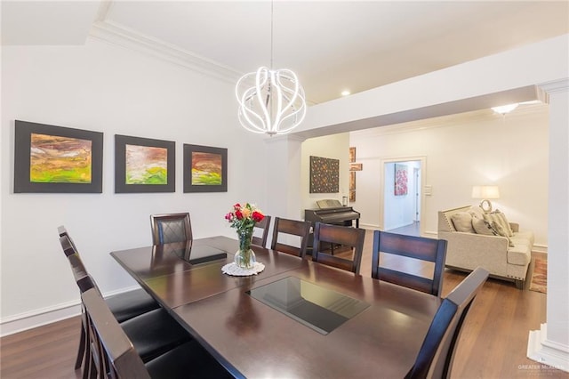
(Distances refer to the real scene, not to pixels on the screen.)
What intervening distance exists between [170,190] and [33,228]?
1292 mm

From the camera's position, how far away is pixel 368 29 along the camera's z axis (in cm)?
282

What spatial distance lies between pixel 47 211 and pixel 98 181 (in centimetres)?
49

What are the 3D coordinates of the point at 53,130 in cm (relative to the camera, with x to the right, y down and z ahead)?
(-218, -56, 246)

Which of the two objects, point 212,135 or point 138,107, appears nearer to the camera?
point 138,107

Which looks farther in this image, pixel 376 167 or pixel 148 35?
pixel 376 167

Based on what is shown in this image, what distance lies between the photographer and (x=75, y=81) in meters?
2.61

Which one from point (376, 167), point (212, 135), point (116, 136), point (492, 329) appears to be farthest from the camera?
point (376, 167)

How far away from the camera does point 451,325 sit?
2.26 ft

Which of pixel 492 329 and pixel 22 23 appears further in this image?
pixel 492 329

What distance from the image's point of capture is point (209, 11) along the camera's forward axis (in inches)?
99.1

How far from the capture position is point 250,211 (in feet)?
5.86

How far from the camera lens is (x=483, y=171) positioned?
5.84 meters

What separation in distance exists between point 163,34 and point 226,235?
266cm

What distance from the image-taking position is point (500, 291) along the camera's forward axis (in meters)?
3.29

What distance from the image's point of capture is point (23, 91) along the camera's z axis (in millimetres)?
2348

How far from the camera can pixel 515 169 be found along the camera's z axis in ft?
18.0

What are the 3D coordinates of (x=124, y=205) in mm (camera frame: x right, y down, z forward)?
(-1819, 186, 2947)

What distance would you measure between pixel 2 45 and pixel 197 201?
7.57 ft

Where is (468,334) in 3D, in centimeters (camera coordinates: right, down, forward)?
(166, 130, 234)

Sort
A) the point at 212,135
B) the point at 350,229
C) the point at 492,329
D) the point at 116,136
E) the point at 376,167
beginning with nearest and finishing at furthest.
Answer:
1. the point at 350,229
2. the point at 492,329
3. the point at 116,136
4. the point at 212,135
5. the point at 376,167

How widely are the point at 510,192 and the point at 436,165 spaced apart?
154 centimetres

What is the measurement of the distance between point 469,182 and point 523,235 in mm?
1725
